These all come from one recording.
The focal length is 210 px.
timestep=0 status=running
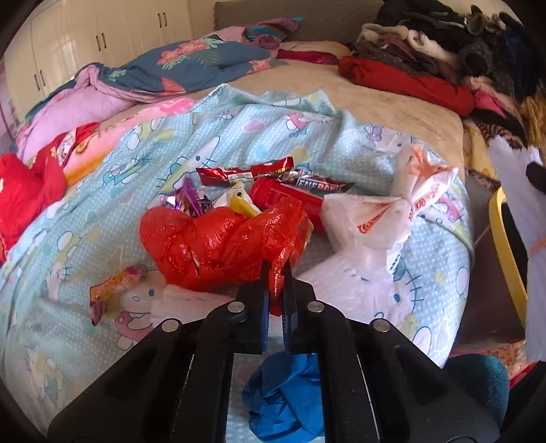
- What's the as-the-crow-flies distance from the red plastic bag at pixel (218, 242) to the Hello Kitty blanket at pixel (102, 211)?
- 23 centimetres
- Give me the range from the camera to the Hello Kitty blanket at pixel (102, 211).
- 22 centimetres
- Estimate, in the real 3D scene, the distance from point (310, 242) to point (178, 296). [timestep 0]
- 11 centimetres
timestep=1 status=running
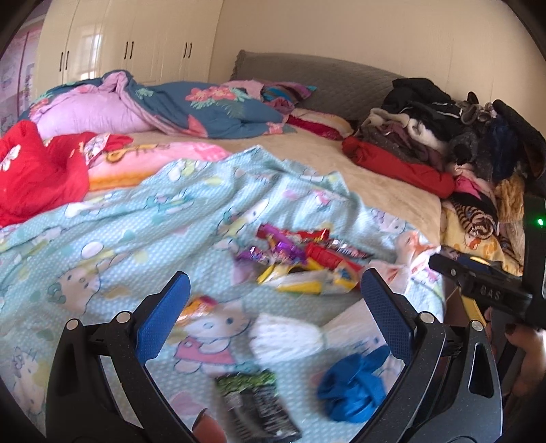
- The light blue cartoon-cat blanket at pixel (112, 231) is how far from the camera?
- 23 centimetres
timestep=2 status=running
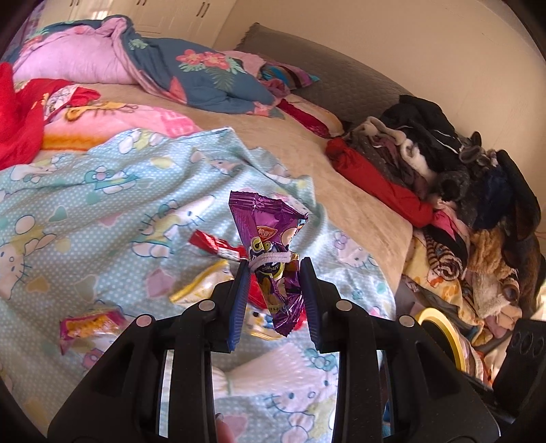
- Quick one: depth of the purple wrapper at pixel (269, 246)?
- 12 centimetres
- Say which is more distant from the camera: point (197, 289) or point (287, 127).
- point (287, 127)
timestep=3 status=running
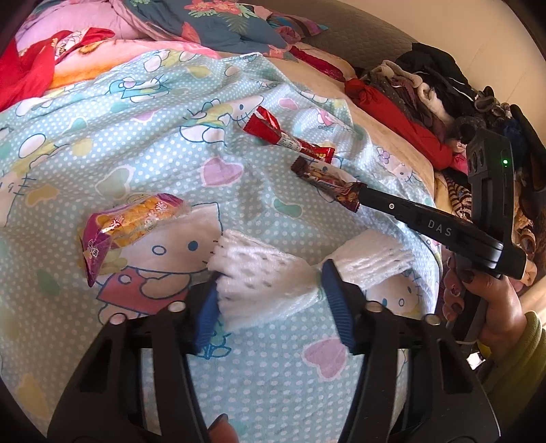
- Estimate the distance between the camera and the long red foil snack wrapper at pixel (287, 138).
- 21 centimetres
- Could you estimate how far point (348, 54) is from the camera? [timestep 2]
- 128 centimetres
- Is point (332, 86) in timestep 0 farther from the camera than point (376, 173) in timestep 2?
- no
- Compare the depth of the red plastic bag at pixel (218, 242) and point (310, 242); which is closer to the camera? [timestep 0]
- the red plastic bag at pixel (218, 242)
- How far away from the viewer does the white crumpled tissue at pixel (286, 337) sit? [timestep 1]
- 16 centimetres
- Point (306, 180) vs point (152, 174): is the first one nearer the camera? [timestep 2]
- no
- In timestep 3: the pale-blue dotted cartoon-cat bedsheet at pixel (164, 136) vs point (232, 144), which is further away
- point (232, 144)
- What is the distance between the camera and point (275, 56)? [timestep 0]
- 92 centimetres
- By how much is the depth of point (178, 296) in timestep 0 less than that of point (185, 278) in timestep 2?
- 8 centimetres
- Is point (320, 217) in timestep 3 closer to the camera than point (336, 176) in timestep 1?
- yes
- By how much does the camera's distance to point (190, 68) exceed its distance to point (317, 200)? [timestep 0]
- 39 centimetres
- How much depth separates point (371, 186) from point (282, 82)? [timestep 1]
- 86 centimetres
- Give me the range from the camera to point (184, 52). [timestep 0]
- 58 centimetres
